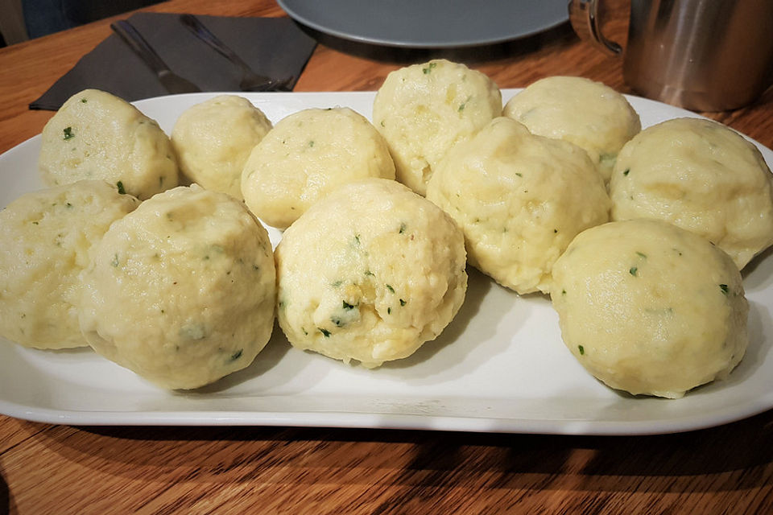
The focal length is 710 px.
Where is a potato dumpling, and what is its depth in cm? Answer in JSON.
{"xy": [181, 289], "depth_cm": 28.1}
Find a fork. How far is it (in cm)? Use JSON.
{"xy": [233, 57], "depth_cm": 49.7}
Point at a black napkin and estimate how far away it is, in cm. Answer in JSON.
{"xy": [184, 56], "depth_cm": 49.8}
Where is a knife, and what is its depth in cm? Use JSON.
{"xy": [153, 59], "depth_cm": 49.7}
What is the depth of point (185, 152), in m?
0.36
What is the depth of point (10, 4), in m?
0.65
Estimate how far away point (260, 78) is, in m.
0.48
